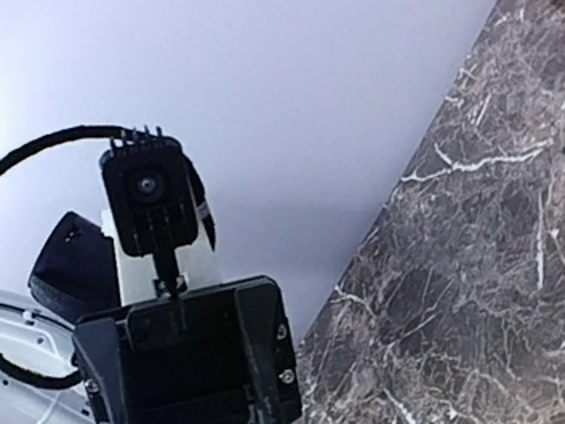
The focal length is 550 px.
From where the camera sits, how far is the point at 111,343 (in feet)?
0.69

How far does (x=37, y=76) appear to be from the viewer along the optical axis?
659 mm

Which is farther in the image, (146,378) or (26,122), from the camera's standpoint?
(26,122)

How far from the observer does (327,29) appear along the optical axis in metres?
0.69

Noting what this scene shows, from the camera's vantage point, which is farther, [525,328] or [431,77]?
[431,77]

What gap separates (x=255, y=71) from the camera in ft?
2.25

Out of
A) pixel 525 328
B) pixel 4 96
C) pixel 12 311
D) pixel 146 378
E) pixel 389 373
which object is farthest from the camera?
pixel 4 96

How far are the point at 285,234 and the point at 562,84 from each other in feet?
1.33

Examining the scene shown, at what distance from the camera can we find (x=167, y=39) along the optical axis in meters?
0.67

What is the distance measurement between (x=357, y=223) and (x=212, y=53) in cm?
28.9

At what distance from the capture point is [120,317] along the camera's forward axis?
0.23m

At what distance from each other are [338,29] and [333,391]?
17.59 inches

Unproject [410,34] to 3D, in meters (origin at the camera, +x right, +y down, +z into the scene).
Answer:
(0.171, -0.238, 0.696)

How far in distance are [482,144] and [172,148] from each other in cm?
37.6

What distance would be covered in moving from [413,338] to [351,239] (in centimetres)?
28.9

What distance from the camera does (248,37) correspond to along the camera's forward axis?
2.233ft

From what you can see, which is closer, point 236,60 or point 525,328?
point 525,328

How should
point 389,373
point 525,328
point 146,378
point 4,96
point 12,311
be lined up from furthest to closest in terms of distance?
point 4,96
point 389,373
point 12,311
point 525,328
point 146,378

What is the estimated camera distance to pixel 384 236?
0.63 metres

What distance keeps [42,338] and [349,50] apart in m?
0.52

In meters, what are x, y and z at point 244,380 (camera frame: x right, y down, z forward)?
(-0.018, 0.079, 0.249)

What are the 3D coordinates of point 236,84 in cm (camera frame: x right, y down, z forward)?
(-5.7, -16.4, 68.7)

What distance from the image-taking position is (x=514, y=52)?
0.54 m
